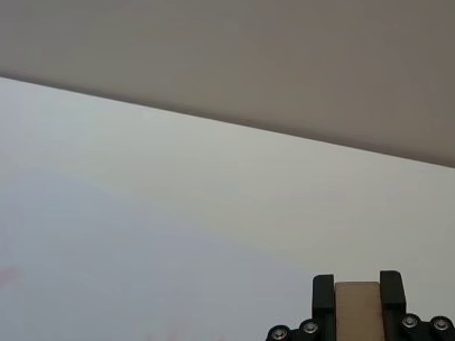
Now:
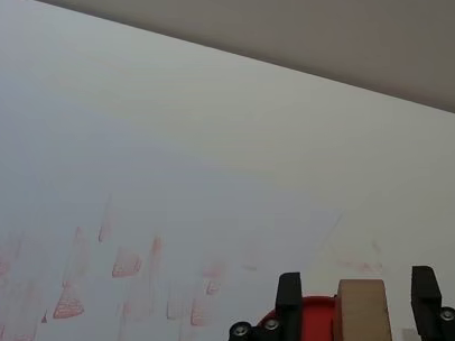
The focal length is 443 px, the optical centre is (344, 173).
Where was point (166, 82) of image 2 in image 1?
[204, 170]
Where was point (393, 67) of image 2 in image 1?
[417, 135]
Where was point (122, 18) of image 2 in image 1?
[155, 105]
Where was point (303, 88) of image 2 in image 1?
[332, 162]
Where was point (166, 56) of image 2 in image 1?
[200, 142]
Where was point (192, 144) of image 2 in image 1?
[237, 234]
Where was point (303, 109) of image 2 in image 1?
[335, 185]
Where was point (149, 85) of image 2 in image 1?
[190, 175]
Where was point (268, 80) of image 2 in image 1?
[299, 157]
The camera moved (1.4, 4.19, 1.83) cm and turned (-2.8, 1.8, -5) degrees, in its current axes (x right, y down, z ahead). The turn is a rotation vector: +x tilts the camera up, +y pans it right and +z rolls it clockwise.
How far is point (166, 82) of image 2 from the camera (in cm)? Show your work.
Match in image 1: (204, 170)
Lens distortion: small
Corrected for the turn = (204, 170) rotated by (2.8, -1.8, 5) degrees = (190, 135)
Parallax in y = 135 - 82 = 53 px
Pixels from centre = 135 - 173 = -38 px
Depth = (focal length · move down - pixels from centre · move ahead) / parallax = (443 · 4.19 - (-38) · 1.83) / 53 = (1856.17 - (-69.54)) / 53 = 1925.71 / 53 = 36.3 cm
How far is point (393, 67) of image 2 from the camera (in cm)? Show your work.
Match in image 1: (417, 135)
Lens distortion: small
Corrected for the turn = (417, 135) rotated by (2.8, -1.8, 5) degrees = (407, 119)
Parallax in y = 119 - 67 = 52 px
Pixels from centre = 119 - 173 = -54 px
Depth = (focal length · move down - pixels from centre · move ahead) / parallax = (443 · 4.19 - (-54) · 1.83) / 52 = (1856.17 - (-98.82)) / 52 = 1954.99 / 52 = 37.6 cm
